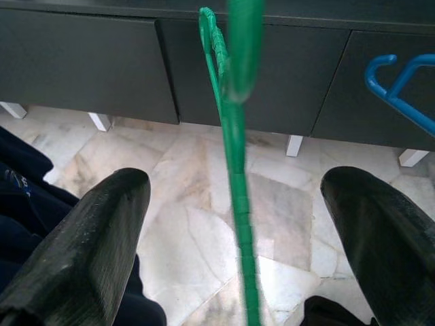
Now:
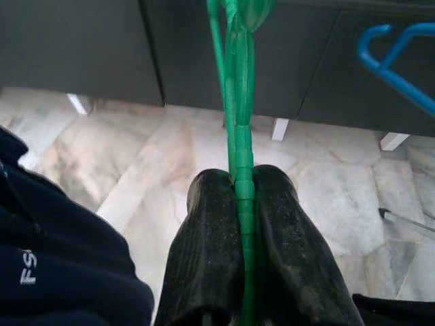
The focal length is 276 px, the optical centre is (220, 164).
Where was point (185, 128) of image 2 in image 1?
[199, 144]
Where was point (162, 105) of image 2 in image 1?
[177, 123]
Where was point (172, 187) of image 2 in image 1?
[187, 202]
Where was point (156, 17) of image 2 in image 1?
[172, 41]
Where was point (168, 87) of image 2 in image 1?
[183, 105]
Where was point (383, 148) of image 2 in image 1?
[402, 164]
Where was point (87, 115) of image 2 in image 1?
[106, 132]
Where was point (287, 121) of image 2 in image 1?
[301, 138]
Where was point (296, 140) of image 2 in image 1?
[310, 155]
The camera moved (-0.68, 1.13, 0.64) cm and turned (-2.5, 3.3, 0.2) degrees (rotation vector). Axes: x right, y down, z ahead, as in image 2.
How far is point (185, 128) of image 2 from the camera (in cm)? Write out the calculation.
In image 1: (199, 144)
Lens distortion: small
With the camera's turn undone = (199, 144) rotated by (2.5, -3.3, -0.2) degrees = (183, 132)
Disparity in y = 132 - 128 = 4 px, too small to triangulate
Depth by eye ~ 98.8 cm
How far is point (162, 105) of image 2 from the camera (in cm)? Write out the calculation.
In image 1: (177, 123)
Lens distortion: small
With the camera's turn undone = (177, 123) rotated by (2.5, -3.3, -0.2) degrees = (160, 110)
Disparity in y = 110 - 105 = 5 px, too small to triangulate
Depth by eye ~ 77.8 cm
